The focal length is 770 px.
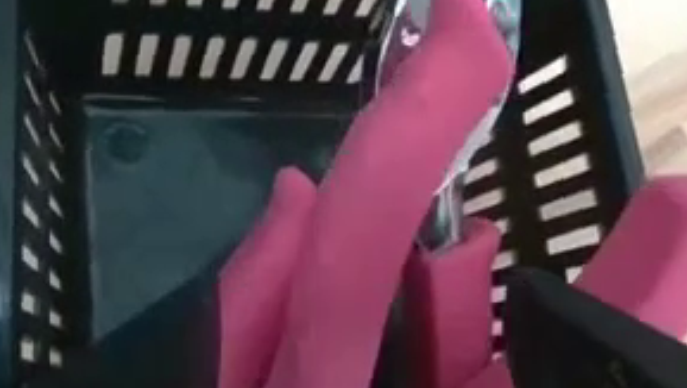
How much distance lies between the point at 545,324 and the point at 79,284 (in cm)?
9.8

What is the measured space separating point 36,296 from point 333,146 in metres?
0.084

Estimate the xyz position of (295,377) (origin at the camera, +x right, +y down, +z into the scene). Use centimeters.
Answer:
(-0.7, 2.8, 11.8)

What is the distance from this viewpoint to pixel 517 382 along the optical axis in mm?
104

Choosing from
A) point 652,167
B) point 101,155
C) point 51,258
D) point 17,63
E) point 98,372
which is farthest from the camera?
point 652,167

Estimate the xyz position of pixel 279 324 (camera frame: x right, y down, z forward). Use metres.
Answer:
(-0.010, 0.021, 0.124)

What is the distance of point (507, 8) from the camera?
13.1 cm

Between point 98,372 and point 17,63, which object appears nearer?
point 98,372

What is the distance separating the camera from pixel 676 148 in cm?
22.2

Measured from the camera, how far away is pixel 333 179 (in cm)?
11.4

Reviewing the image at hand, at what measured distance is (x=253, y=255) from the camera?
0.132m

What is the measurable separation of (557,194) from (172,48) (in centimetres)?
8.4

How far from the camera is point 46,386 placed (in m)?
0.070

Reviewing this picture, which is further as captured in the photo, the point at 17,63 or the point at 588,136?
the point at 588,136

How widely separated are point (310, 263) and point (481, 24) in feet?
0.141

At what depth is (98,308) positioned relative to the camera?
6.15 inches

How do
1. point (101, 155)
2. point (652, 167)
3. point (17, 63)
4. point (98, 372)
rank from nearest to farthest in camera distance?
point (98, 372), point (17, 63), point (101, 155), point (652, 167)

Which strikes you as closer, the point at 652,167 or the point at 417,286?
the point at 417,286

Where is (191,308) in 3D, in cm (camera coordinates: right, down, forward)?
(-1.8, 1.4, 9.1)

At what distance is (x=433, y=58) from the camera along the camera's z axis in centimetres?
11.2

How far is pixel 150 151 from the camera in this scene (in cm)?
16.9
